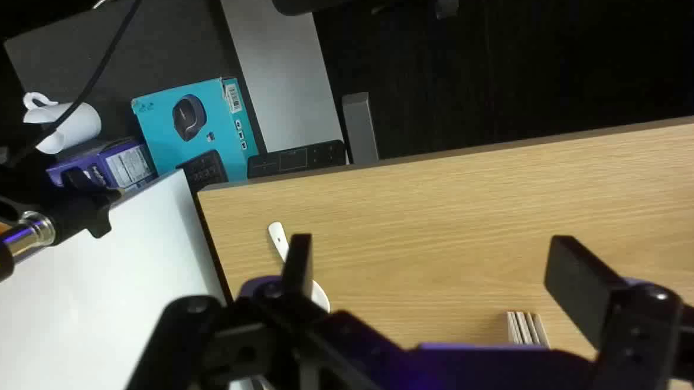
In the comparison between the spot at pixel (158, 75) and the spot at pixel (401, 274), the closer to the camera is the spot at pixel (401, 274).
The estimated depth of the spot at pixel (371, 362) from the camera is 82 mm.
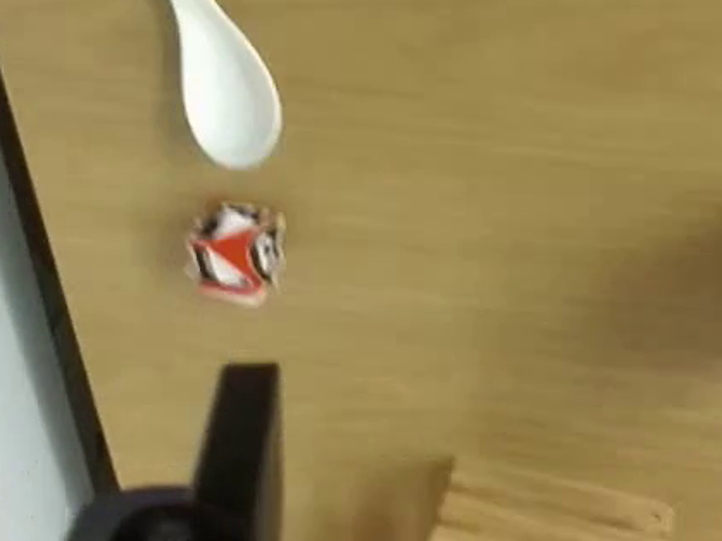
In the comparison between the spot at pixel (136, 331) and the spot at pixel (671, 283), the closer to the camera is the spot at pixel (671, 283).
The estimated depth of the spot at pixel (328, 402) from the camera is 664 mm.
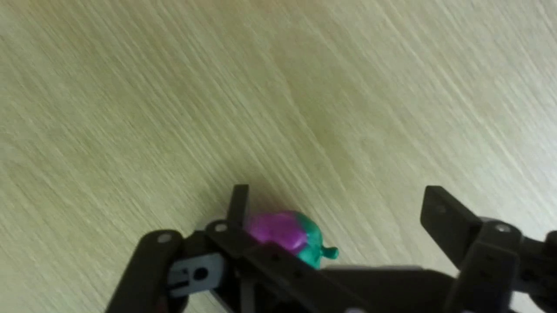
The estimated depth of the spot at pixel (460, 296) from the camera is 74 mm.
